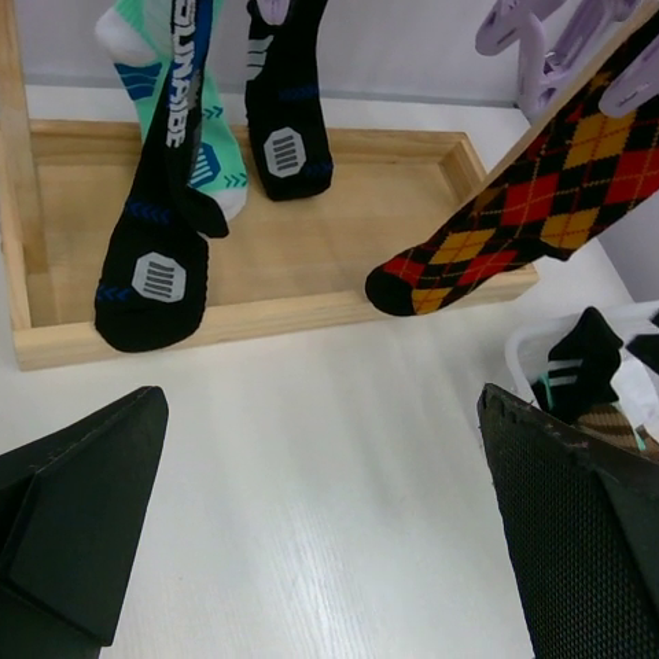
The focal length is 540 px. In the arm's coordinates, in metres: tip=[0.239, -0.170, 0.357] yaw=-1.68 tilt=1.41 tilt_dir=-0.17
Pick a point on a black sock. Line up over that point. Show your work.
Black sock: at (155, 271)
Going straight down, the gripper lands at: (173, 557)
Gap right in the picture ≈ -0.053 m
Gap up in the picture ≈ 0.223 m
Picture right, in the arm's axes = (cos(yaw), sin(yaw)) = (cos(-1.68), sin(-1.68)) = (-0.109, -0.994)
Picture up, in the arm's axes = (-sin(yaw), cos(yaw)) = (0.994, -0.109)
Move = gap right × picture right + gap up × picture up = -0.053 × (-0.109, -0.994) + 0.223 × (0.994, -0.109) = (0.227, 0.028) m
New position = tip + move = (0.239, -0.170) + (0.227, 0.028) = (0.466, -0.142) m
Distance to move = √(0.227² + 0.028²) = 0.229 m
Lined up before moving (within 0.02 m)? 0.229 ≥ 0.02, so no
